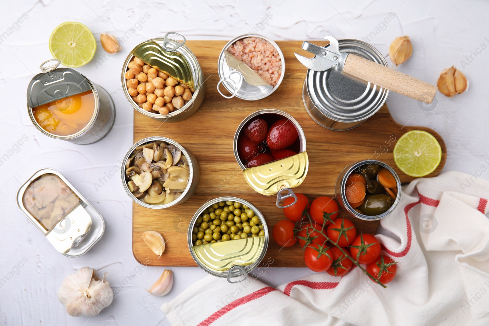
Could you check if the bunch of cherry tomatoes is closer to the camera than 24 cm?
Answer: Nope
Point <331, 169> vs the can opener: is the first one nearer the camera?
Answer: Nope
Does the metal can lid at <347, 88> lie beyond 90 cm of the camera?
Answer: Nope
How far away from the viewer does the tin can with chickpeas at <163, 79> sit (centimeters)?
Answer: 38.5
